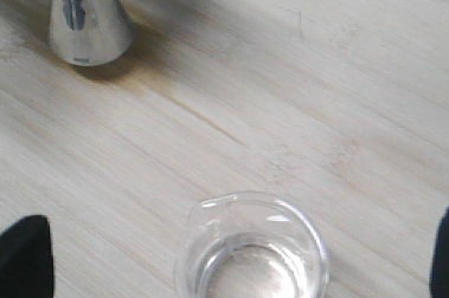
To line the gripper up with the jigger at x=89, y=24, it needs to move 7.2 cm left.
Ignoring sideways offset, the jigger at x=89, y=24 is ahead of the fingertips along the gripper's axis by 16.0 cm.
